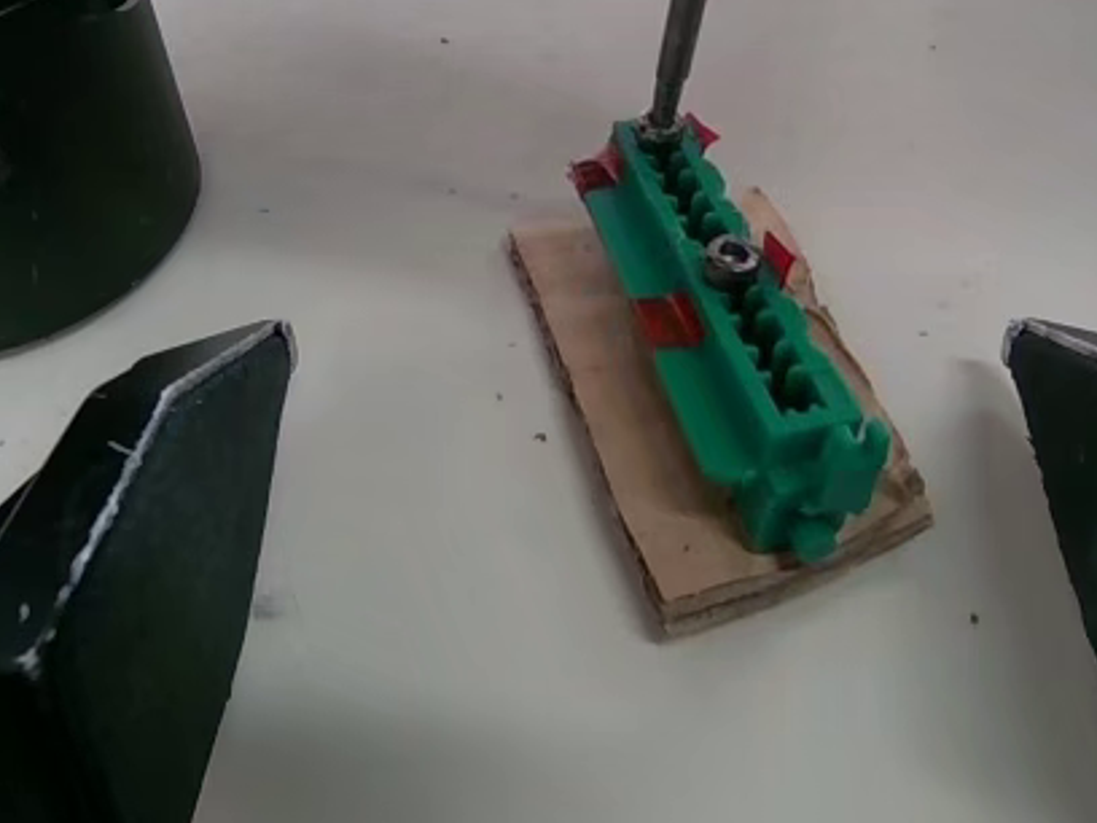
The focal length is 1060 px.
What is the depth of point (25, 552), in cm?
6.4
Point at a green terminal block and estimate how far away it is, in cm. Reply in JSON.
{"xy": [775, 428], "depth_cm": 8.4}
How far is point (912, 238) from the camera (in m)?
0.122
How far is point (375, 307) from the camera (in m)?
0.114
